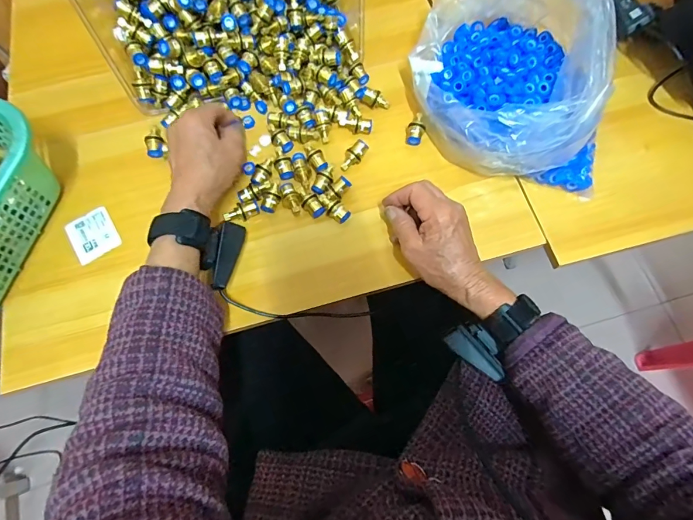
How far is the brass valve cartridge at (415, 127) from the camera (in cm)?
48.1
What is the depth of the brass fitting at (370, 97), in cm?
49.2
